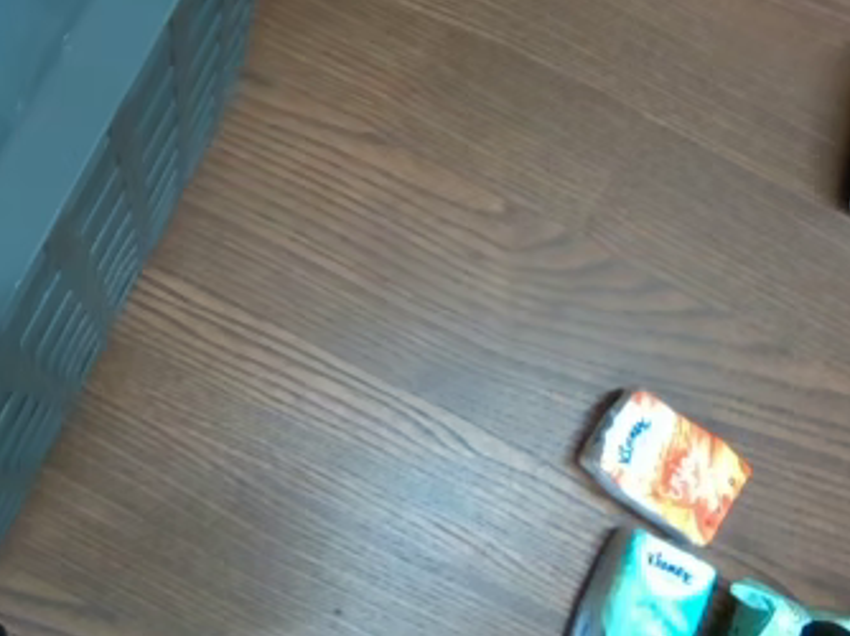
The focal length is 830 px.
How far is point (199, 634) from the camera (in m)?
0.402
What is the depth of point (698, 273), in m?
0.474
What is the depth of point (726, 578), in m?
0.447
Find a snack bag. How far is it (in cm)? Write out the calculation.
Pixel: (668, 466)
Edges: (600, 422), (726, 508)
Span in pixels = √((726 - 600)² + (508 - 422)²) = 153 px
Actual span ≈ 7.7 cm
Distance from the camera = focal length × actual span / span in pixels = 830 × 7.7 / 153 = 41.8 cm
